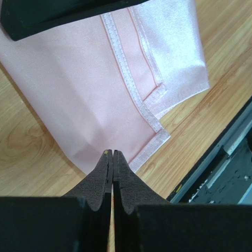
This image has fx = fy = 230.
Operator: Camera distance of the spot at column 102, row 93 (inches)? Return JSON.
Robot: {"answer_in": 6.9}
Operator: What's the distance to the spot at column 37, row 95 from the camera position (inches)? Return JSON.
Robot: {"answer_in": 5.7}
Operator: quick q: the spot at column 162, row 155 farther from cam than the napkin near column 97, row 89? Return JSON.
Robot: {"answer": true}
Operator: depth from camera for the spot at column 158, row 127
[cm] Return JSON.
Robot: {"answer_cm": 21.9}
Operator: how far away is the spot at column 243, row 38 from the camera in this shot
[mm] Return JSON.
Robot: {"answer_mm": 277}
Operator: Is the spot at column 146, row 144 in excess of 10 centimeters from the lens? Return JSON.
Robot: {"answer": true}
